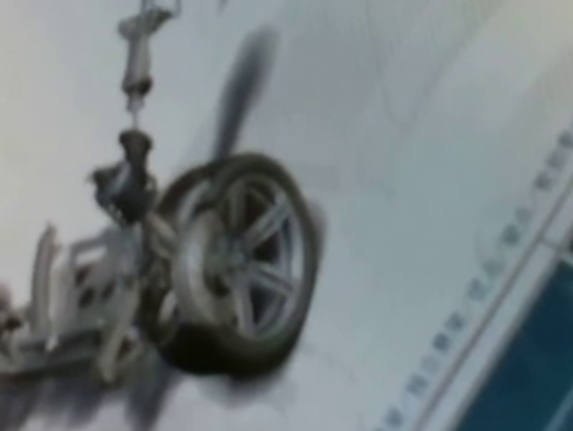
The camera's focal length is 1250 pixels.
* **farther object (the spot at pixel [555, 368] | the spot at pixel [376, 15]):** the spot at pixel [376, 15]
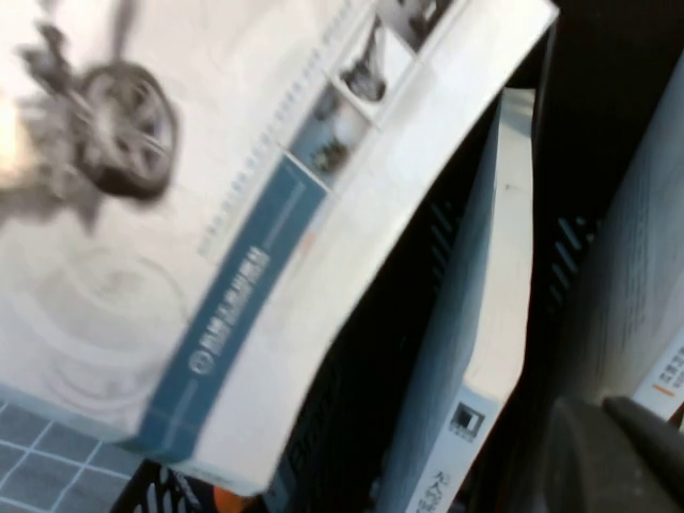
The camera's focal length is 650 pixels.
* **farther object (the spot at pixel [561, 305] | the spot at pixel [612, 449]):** the spot at pixel [561, 305]
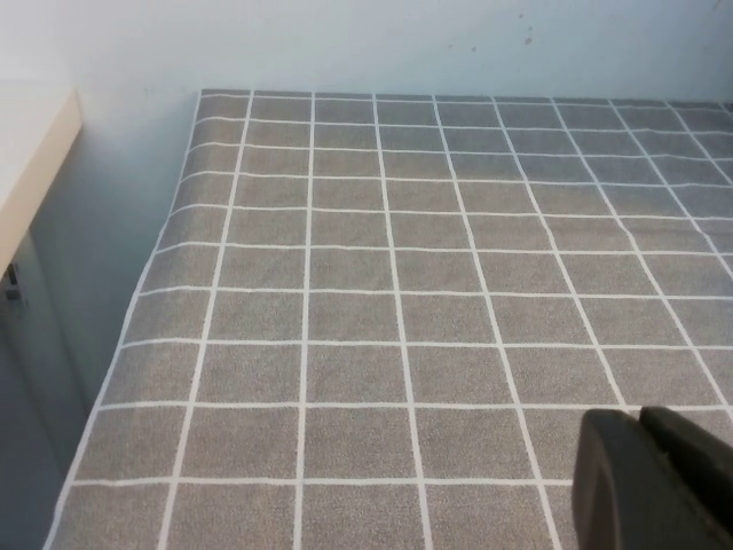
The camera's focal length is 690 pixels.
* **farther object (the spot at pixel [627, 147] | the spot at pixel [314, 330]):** the spot at pixel [627, 147]
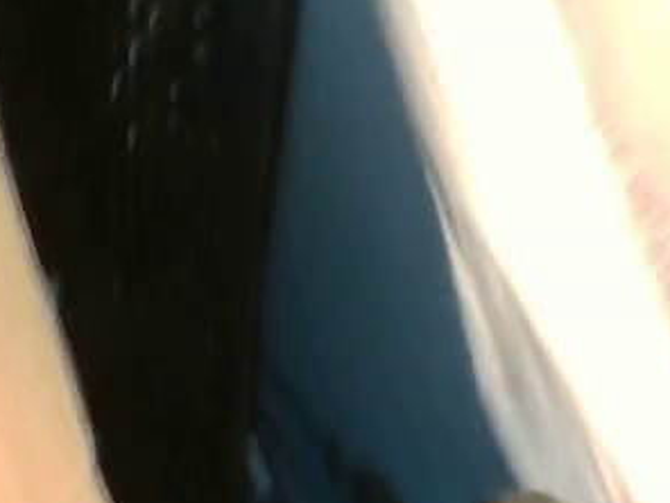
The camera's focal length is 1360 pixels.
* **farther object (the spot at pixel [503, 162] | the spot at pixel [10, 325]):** the spot at pixel [10, 325]
